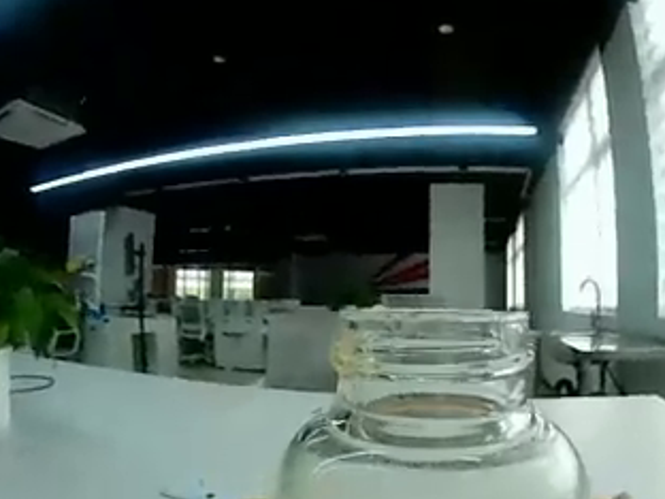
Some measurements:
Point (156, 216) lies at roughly five hundred sixty-nine centimetres from the camera.
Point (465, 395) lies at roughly eight centimetres from the camera.
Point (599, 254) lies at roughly two hundred sixty-seven centimetres from the camera.
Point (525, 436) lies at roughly eight centimetres from the camera.
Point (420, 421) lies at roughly eight centimetres from the camera.
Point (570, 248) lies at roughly three hundred fifty centimetres from the camera.
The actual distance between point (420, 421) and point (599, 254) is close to three hundred fourteen centimetres.
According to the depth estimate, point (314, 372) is two hundred fifty-nine centimetres from the camera.
